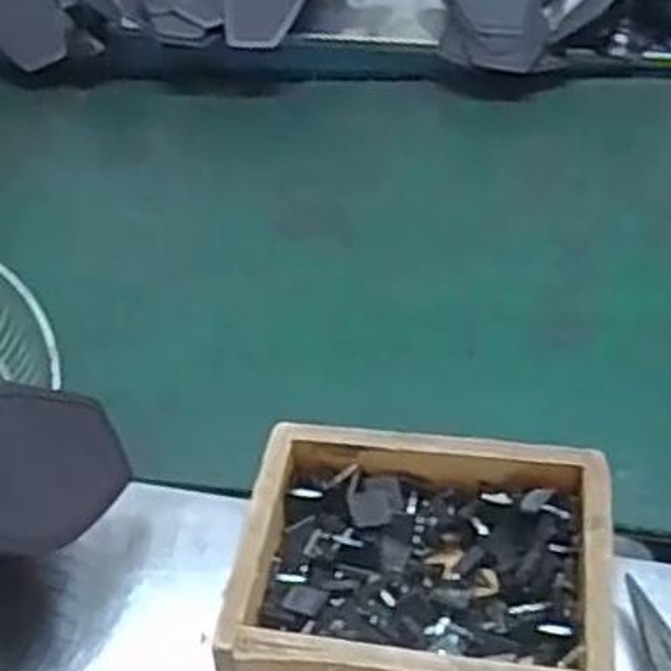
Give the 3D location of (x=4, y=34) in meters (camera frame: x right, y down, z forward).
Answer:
(-0.346, -0.313, 1.068)

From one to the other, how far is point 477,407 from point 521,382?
35 millimetres

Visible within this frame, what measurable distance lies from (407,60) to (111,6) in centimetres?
31.9

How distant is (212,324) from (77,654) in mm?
312

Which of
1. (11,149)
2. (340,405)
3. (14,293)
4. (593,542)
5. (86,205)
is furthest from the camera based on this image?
(11,149)

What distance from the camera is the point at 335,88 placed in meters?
1.02

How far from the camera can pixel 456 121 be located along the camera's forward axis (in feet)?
3.24

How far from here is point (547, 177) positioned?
90.4 cm

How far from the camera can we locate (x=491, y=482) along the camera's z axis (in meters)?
0.54

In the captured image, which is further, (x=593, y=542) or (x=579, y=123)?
(x=579, y=123)

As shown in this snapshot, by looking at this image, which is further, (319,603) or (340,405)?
(340,405)

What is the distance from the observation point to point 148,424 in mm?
694

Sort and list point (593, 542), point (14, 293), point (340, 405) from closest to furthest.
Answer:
point (593, 542)
point (14, 293)
point (340, 405)

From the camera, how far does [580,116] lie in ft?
3.17

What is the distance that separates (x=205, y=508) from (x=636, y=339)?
0.33 m

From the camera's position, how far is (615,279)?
74.8cm

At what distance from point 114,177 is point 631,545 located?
0.59 metres

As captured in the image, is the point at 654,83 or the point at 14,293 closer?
the point at 14,293

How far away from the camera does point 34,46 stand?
3.474 ft

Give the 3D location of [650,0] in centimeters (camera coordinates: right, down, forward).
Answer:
(29.5, -31.2, 97.8)

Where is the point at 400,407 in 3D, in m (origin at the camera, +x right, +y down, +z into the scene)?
(0.046, 0.052, 0.713)

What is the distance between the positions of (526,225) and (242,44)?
1.202 ft

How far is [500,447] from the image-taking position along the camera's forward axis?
536mm
